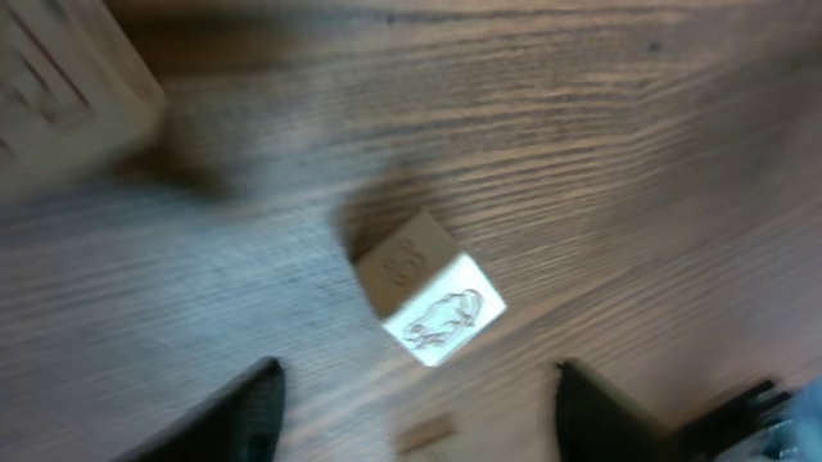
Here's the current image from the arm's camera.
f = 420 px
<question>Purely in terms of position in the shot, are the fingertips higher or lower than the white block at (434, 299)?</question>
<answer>In the shot, the fingertips appear lower than the white block at (434, 299).</answer>
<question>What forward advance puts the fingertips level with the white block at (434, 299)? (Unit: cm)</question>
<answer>2.4 cm ahead.</answer>
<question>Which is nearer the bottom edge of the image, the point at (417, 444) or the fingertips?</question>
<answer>The point at (417, 444) is closer to the bottom edge than the fingertips.</answer>
